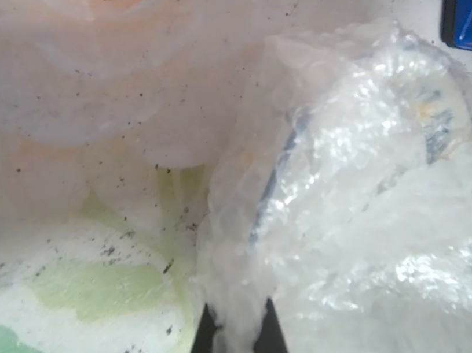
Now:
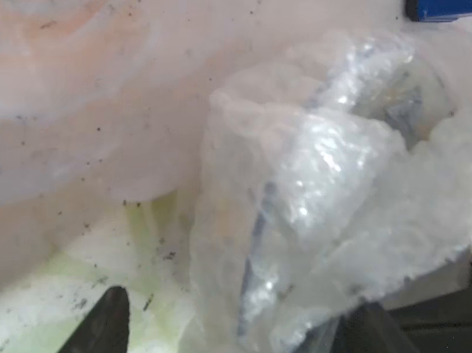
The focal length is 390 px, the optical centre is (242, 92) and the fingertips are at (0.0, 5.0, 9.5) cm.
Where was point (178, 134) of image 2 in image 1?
[209, 113]
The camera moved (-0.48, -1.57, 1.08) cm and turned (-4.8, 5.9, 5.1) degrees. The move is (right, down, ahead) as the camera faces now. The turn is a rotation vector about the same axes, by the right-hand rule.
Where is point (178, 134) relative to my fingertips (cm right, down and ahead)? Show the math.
Match in image 1: (209, 113)
Lens distortion: small
Without the rotation = (209, 113) rotated by (4.8, -5.9, -5.1) degrees = (169, 85)
Shift in y = 85 - 134 = -49 px
Pixels from centre = 85 - 92 = -7 px
Depth = (focal length × move down - pixels from centre × move ahead) / shift = (390 × (-1.57) - (-7) × 1.08) / (-49) = (-612.3 - (-7.56)) / (-49) = -604.74 / (-49) = 12.3 cm
Right of the camera = (x - centre x) × depth / focal length = (178 - 242) × 12.3 / 390 = -2.0 cm
Down from the camera = (y - centre y) × depth / focal length = (134 - 92) × 12.3 / 390 = 1.3 cm
Offset = (right, down, depth) - fingertips = (-2.0, 1.3, 12.3) - (0.0, 5.0, 9.5) = (-2.0, -3.7, 2.8) cm
Between the fingers? no
